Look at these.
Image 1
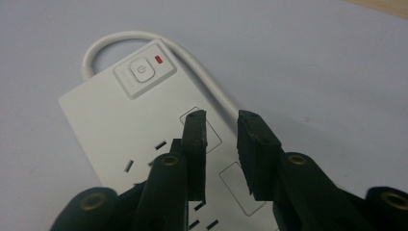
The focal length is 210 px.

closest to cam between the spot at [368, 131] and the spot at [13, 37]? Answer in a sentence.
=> For the spot at [368, 131] versus the spot at [13, 37], closer to the camera is the spot at [368, 131].
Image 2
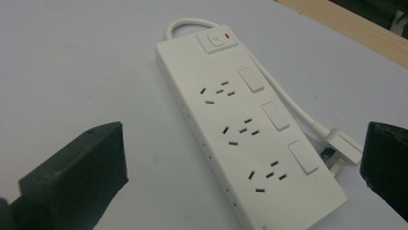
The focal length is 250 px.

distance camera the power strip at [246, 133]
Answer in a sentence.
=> Measured from the camera, the power strip at [246, 133] is 21.9cm away.
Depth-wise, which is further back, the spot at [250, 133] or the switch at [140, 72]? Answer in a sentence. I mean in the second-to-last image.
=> Comparing the spot at [250, 133] with the switch at [140, 72], the object at greater depth is the switch at [140, 72].
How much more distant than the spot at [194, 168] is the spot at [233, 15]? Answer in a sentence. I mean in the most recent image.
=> The difference in camera distance, the spot at [233, 15] minus the spot at [194, 168], is 9.6cm.
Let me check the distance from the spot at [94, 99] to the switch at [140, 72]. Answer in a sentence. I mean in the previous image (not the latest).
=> A string stretched from the spot at [94, 99] to the switch at [140, 72] would measure 3.6cm.
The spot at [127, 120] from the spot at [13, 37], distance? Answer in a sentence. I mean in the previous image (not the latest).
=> The actual distance between the spot at [127, 120] and the spot at [13, 37] is close to 14.8cm.
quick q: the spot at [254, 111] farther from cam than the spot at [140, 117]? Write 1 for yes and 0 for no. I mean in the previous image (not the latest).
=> 1
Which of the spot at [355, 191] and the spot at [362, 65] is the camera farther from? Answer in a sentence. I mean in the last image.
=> In terms of distance to the camera, between the spot at [355, 191] and the spot at [362, 65] the larger belongs to the spot at [362, 65].
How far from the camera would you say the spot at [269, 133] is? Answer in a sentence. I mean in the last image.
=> Along the camera's viewing axis, the spot at [269, 133] is 22.2cm out.
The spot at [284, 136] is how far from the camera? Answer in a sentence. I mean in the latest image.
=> Seen from the camera, the spot at [284, 136] lies at a depth of 22.2cm.
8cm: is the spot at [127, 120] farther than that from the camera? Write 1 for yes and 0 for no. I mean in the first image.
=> 1
